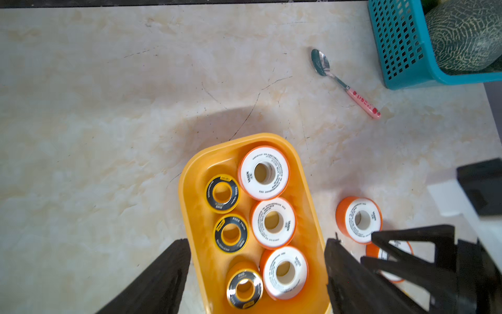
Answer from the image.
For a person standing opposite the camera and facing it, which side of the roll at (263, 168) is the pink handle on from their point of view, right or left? left
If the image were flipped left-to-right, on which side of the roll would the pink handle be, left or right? left
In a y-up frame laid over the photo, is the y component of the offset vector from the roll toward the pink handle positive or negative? positive
